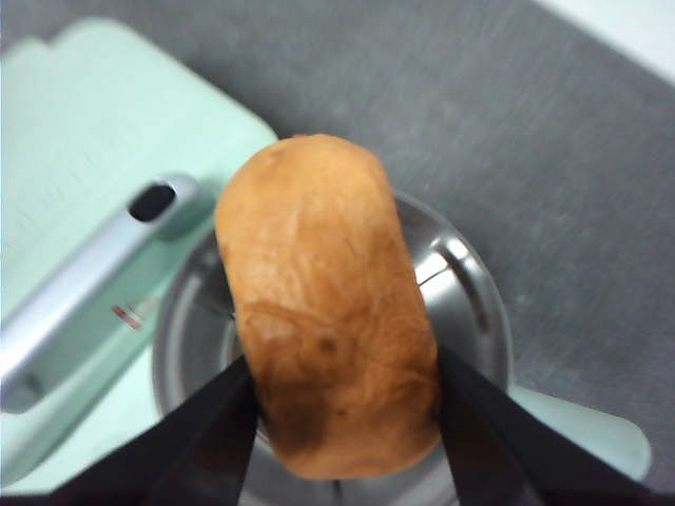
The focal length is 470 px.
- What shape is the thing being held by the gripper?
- Oblong with rounded ends
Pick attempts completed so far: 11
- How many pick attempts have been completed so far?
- 11 pick attempts
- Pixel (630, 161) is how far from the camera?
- 41.9 centimetres
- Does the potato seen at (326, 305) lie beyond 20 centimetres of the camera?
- nope
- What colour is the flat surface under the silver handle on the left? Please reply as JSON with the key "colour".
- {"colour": "pale green"}
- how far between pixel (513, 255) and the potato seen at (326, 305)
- 30.8 centimetres
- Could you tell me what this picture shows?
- A dark gripper holds an orange-brown, potato-like object above a round metal bowl or pan, with a pale green surface and a silver handle beside it.
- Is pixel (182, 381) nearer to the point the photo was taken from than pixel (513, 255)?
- yep
